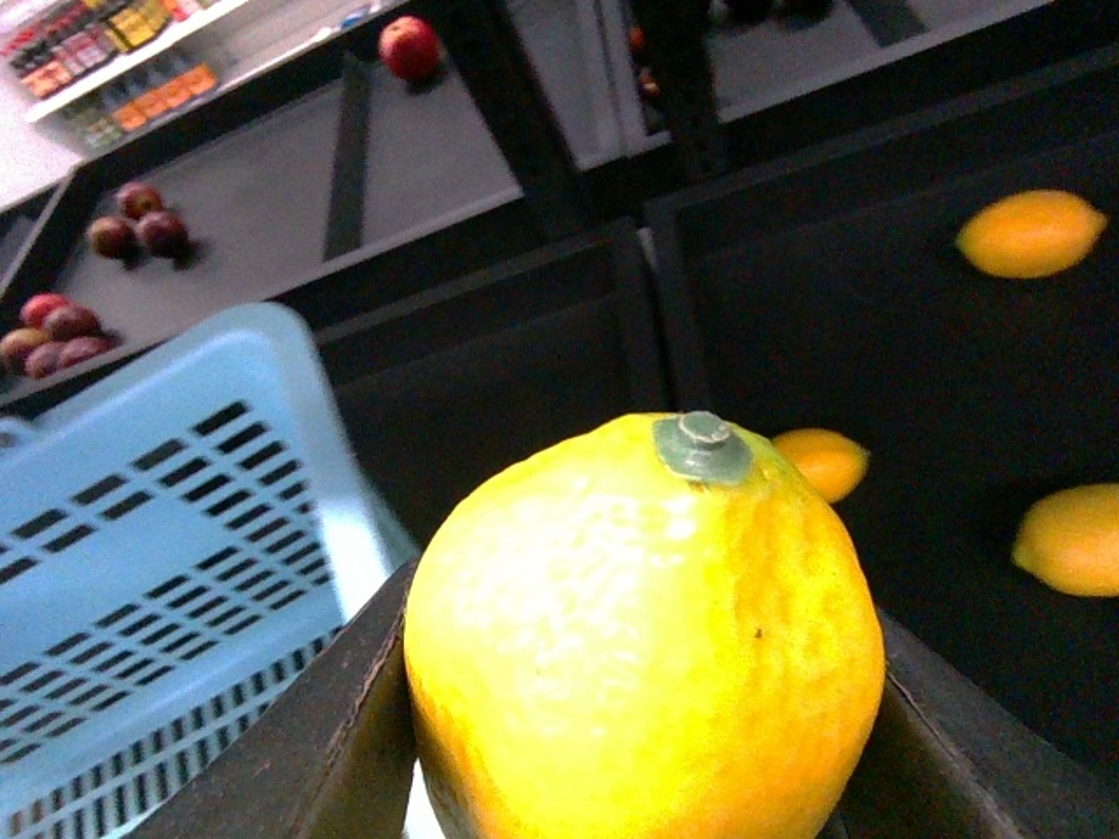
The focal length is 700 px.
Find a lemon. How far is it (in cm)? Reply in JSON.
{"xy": [647, 631], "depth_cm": 6.2}
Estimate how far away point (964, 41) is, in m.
0.662
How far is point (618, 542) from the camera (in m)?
0.066
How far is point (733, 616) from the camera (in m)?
0.063
